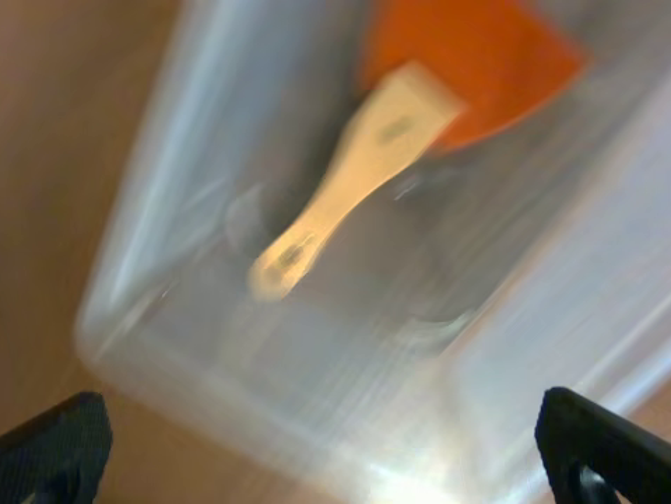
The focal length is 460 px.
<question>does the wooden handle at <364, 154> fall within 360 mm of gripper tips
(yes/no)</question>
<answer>yes</answer>
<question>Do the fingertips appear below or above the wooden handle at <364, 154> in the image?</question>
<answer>below</answer>
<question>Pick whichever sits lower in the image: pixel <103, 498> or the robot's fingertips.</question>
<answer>pixel <103, 498></answer>
